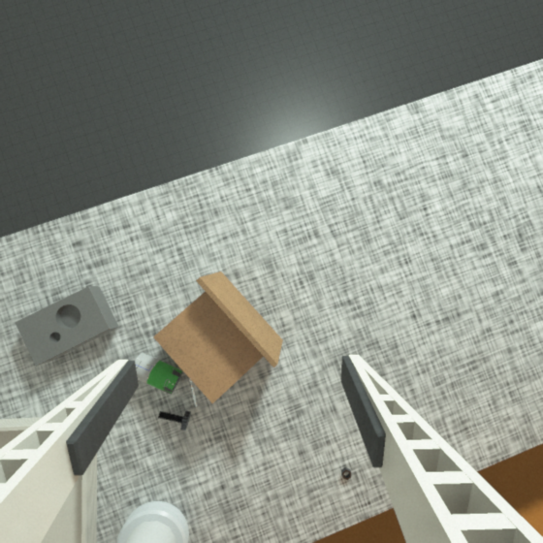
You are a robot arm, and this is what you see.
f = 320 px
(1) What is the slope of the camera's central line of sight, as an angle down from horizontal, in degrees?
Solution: 85°
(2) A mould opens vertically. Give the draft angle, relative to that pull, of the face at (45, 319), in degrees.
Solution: 90°
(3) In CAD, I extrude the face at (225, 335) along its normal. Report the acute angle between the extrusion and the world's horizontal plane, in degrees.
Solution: 90°
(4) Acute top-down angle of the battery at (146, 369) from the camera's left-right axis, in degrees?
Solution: 25°
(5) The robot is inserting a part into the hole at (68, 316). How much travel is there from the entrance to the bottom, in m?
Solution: 0.011m
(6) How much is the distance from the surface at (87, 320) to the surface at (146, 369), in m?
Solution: 0.102m
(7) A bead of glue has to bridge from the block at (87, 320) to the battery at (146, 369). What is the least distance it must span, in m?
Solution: 0.050m
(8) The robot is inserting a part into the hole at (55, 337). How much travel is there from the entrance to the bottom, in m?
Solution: 0.010m
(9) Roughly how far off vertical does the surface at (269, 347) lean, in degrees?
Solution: 13°
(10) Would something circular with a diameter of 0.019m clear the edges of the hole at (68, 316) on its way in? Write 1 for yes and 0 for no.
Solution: 1
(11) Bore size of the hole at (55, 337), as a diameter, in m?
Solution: 0.014m
